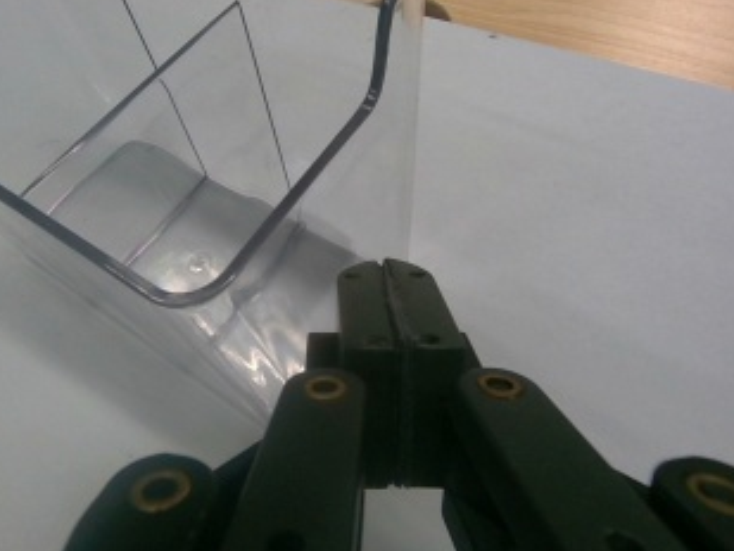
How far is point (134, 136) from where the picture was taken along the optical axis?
20.1cm

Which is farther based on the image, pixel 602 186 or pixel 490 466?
pixel 602 186

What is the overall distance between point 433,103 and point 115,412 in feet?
0.51

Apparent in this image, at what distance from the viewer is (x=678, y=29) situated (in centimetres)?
24.0

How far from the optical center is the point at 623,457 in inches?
5.31

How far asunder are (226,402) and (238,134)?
4.24 inches

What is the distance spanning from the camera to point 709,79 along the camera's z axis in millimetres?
224

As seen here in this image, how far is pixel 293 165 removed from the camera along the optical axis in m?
0.19

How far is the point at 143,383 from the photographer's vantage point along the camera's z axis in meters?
0.15

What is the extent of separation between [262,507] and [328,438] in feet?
0.04

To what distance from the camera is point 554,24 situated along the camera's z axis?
0.25m

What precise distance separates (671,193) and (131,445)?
0.603 feet

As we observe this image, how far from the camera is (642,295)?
0.16 metres

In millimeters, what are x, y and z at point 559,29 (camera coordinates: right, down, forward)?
(89, -114, 245)

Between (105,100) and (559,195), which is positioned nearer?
(559,195)

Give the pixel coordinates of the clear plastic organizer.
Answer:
(188, 214)

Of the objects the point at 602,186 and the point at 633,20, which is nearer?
the point at 602,186

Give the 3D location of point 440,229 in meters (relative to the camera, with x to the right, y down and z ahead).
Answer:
(0.024, -0.015, 0.172)
